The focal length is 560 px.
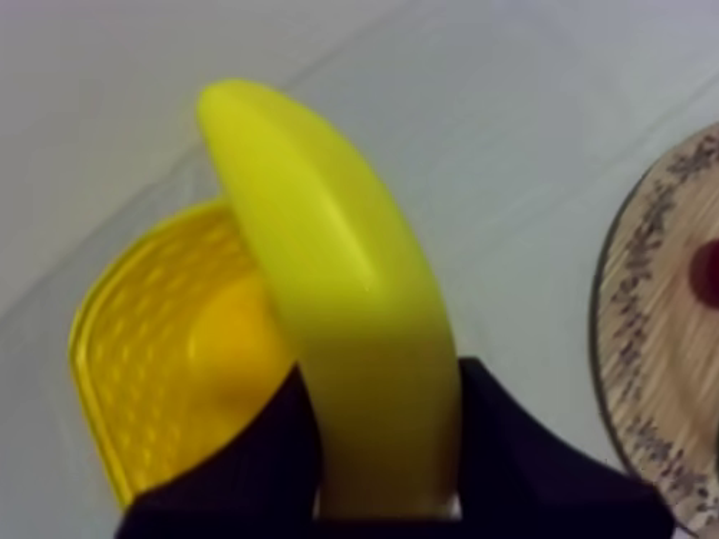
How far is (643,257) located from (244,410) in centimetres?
30.6

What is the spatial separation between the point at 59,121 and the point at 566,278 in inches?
15.63

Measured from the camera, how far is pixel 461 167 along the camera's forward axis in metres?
0.41

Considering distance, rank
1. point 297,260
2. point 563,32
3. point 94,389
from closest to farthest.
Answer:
point 297,260 → point 94,389 → point 563,32

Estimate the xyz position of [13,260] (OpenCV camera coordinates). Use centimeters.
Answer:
(-33.5, -1.0, 46.2)

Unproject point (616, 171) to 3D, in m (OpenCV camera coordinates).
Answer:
(0.189, -0.073, 0.374)

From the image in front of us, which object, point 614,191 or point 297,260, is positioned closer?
point 297,260

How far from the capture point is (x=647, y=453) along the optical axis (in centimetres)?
31.6

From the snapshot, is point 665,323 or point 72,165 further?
point 72,165

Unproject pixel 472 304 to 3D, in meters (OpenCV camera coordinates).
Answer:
(0.079, 0.025, 0.384)

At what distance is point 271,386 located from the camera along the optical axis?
0.40m

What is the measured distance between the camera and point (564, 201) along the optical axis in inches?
15.01

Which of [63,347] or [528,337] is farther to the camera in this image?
[63,347]

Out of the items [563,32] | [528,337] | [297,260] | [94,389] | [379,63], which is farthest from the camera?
[379,63]

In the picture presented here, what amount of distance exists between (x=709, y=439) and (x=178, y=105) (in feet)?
1.57

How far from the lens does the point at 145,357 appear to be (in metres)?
0.38

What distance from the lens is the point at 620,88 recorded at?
38.6 centimetres

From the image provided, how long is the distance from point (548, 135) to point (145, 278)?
0.31 metres

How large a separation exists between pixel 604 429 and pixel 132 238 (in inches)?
16.51

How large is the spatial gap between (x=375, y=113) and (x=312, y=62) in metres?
0.09

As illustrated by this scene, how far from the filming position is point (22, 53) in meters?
0.31

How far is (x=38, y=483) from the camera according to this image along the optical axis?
0.45 meters

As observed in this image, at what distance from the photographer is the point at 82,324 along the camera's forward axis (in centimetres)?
33.0
